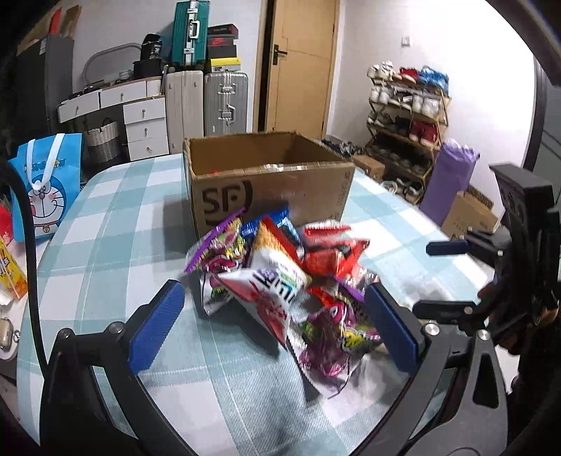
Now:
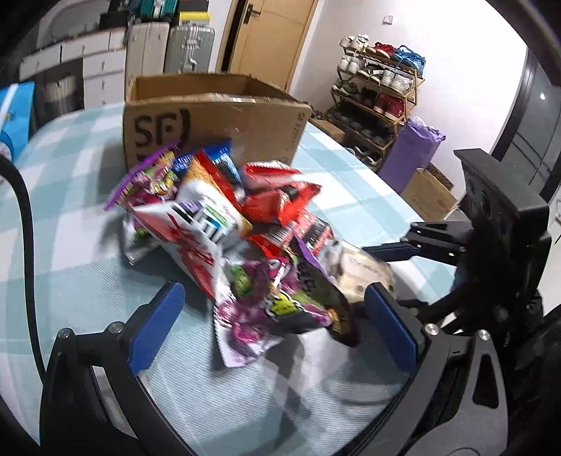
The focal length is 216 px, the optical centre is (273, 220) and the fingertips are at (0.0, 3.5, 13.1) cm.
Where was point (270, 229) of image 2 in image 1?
[328, 282]
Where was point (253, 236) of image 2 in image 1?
[313, 288]
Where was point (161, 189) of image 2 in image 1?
[235, 254]
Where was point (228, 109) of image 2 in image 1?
[284, 178]
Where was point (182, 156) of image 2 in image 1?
[248, 222]
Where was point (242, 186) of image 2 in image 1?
[301, 245]
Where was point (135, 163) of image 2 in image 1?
[206, 229]
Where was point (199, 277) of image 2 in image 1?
[274, 328]
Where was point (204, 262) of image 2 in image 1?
[278, 317]
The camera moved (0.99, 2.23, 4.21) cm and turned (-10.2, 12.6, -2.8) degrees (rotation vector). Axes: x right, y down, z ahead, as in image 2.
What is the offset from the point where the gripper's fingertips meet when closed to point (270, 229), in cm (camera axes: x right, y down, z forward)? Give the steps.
Match in image 1: (328, 282)
Lens distortion: too large to triangulate
Depth by eye ≈ 21.1 cm
Right of the camera = (x - centre x) * depth / focal length = (270 - 273) * 21.1 / 216 = -0.3 cm
Down from the camera = (y - centre y) * depth / focal length = (229 - 220) * 21.1 / 216 = 0.9 cm
Offset = (right, down, depth) - fingertips = (-0.3, 0.9, 21.1) - (0.0, 3.5, 13.1) = (-0.3, -2.6, 8.0) cm
Between the fingers? no
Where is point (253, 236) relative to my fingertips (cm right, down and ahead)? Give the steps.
Match in image 1: (313, 288)
Lens distortion: too large to triangulate
Depth by eye ≈ 21.2 cm
Right of the camera = (x - centre x) * depth / focal length = (253 - 273) * 21.2 / 216 = -2.0 cm
Down from the camera = (y - centre y) * depth / focal length = (236 - 220) * 21.2 / 216 = 1.6 cm
Offset = (right, down, depth) - fingertips = (-2.0, 1.6, 21.2) - (0.0, 3.5, 13.1) = (-2.0, -1.9, 8.1) cm
Between the fingers? no
